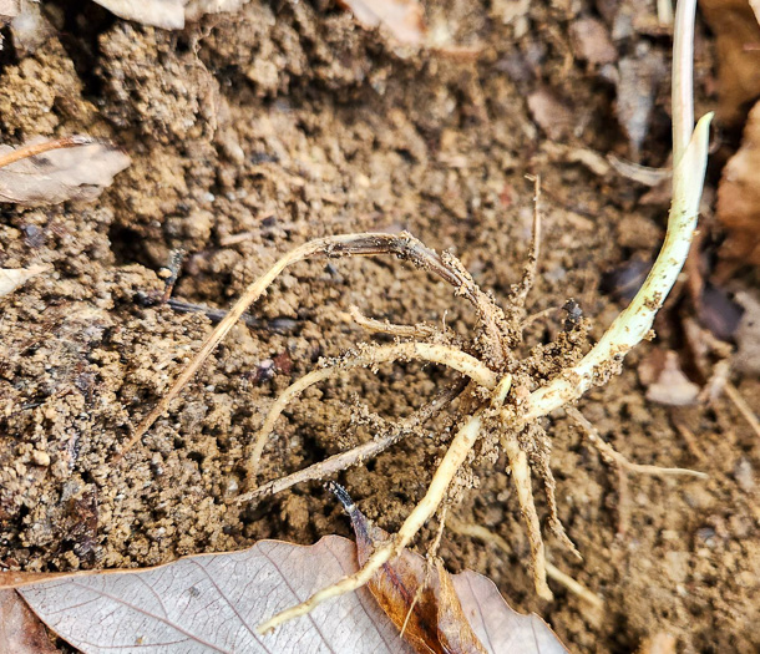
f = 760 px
The image puts the white root at pixel (371,360) at a depth of 10.3 centimeters.
The image puts the surface at (304,218) at a depth of 12.2 centimeters.
The image puts the surface at (72,440) at a depth of 9.5 centimeters.
The image puts the surface at (167,166) at a depth of 11.3 centimeters.
The image puts the surface at (489,16) at a depth of 13.5 centimeters.
In the real scene, the white root at pixel (371,360) and the surface at (489,16) are separated by 7.1 centimeters, point to point.
The vector from the surface at (304,218) to the surface at (167,166) has a length of 2.2 centimeters.
